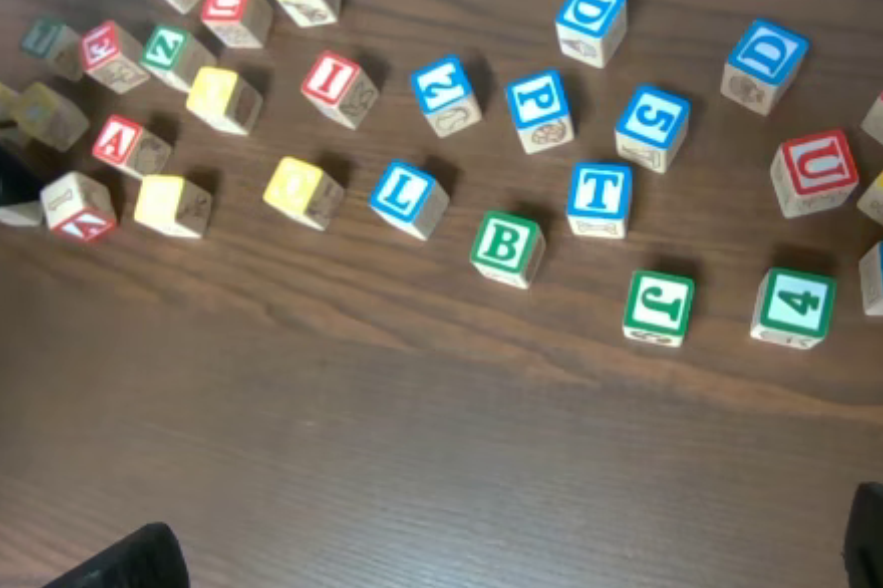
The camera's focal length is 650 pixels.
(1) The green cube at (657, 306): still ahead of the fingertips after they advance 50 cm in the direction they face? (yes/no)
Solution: No
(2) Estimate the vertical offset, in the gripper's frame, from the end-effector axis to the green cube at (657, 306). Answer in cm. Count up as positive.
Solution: -5.5
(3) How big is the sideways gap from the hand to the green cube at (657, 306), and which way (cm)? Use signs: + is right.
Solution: 7.9
